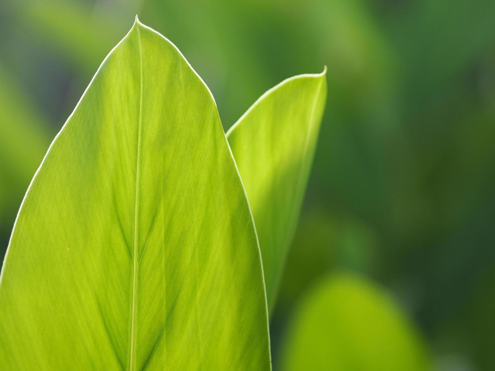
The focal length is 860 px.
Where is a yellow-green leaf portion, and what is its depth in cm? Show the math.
Position in the image: (278, 163)
Endpoints: (270, 309), (290, 78)
Apparent span = √((290 − 270)² + (309 − 78)²) = 232 px
True span ≈ 8.5 cm
Depth = focal length × true span ÷ apparent span = 860 × 8.5 ÷ 232 = 31.5 cm
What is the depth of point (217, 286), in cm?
27.9
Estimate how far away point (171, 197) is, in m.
0.27
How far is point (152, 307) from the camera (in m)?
0.28
